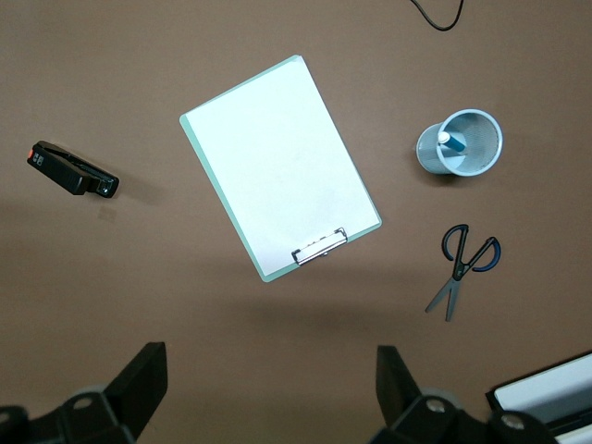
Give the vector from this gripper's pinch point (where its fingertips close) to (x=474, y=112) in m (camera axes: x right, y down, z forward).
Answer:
(0.246, -0.209, 0.311)

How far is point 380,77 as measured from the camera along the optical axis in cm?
56.9

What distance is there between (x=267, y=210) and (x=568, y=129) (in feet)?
1.641

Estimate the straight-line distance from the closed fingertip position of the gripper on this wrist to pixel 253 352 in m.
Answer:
0.483

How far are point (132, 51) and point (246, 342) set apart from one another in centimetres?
51.8

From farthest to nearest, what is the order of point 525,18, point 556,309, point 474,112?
point 556,309, point 525,18, point 474,112

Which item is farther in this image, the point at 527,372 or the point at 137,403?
the point at 527,372

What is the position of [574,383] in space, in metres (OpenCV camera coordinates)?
(0.457, 0.264, 0.587)

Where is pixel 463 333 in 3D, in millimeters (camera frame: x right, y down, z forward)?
(280, 185, 600)

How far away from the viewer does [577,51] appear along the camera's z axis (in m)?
0.557

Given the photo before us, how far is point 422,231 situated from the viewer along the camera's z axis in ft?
1.930

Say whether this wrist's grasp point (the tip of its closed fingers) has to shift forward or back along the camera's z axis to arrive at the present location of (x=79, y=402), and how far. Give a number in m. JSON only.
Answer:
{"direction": "back", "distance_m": 0.060}

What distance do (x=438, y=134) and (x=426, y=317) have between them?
30.5cm

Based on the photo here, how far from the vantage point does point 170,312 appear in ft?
2.010

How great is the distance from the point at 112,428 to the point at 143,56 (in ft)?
2.030

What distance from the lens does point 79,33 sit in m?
0.577

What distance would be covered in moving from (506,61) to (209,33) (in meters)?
0.475

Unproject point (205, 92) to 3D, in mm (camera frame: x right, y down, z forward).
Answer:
(-150, -214, 579)

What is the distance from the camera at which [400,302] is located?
0.599 m

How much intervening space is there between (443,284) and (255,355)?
340 mm

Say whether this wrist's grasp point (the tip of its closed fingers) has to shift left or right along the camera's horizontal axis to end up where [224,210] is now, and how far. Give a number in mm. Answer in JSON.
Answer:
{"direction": "left", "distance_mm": 112}

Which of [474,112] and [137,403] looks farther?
[474,112]

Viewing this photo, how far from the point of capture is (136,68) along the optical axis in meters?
0.579

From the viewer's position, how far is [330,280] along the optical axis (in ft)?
1.968

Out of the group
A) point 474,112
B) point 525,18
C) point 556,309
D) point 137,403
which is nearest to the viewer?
point 137,403

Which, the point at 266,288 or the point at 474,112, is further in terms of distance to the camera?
the point at 266,288

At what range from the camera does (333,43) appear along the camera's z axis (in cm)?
56.7
